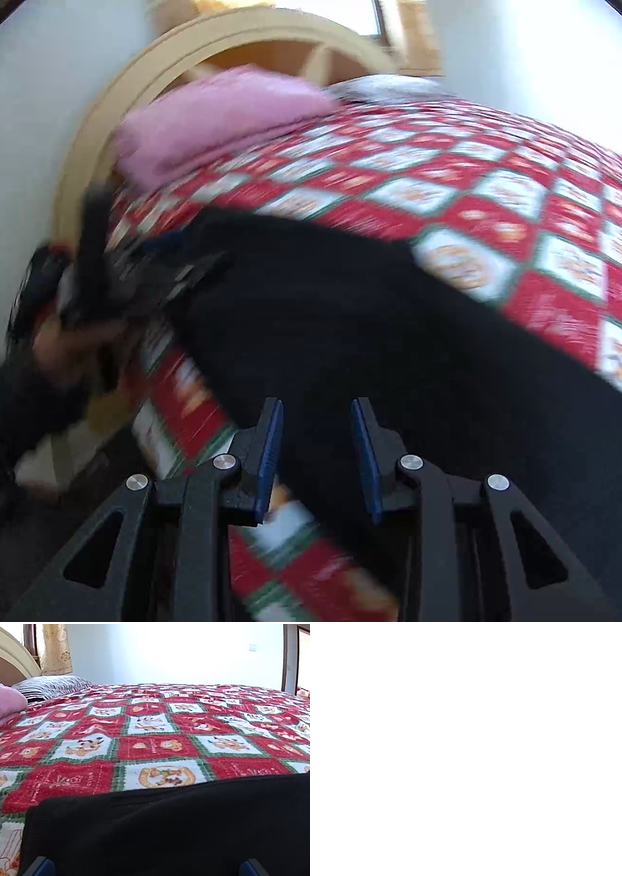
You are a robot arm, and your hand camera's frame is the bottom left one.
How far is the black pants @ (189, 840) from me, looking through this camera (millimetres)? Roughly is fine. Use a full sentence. The estimated depth of the black pants @ (189, 840) from the camera is 106 mm.
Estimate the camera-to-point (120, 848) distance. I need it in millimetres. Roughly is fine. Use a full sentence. The estimated depth of point (120, 848) from the camera is 100 mm.
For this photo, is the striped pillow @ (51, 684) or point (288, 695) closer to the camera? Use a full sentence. Of the striped pillow @ (51, 684) and point (288, 695), the one in front from the camera's view is the striped pillow @ (51, 684).
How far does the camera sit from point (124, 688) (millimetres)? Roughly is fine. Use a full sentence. The camera sees point (124, 688) at a depth of 1041 mm.
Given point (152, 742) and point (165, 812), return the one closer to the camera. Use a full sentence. When point (152, 742) and point (165, 812) are compared by distance to the camera, the closer is point (165, 812).
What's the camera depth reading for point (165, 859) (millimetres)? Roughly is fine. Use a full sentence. Point (165, 859) sits 98 mm from the camera.
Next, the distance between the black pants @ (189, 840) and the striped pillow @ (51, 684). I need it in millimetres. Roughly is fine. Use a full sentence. The Euclidean distance from the black pants @ (189, 840) to the striped pillow @ (51, 684) measures 1115 mm.
